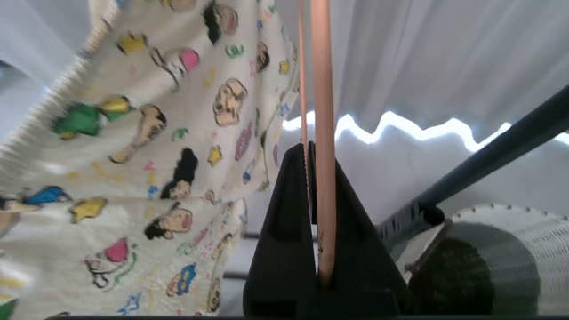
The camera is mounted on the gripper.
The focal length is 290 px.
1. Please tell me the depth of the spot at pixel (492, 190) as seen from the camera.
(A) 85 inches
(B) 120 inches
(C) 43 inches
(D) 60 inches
(C)
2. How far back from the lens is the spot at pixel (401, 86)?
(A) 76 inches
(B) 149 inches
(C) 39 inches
(C)
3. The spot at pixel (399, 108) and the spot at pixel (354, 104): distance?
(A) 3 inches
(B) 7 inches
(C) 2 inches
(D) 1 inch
(B)
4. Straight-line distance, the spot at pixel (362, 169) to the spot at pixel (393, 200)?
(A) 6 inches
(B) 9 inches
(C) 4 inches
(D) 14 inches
(A)
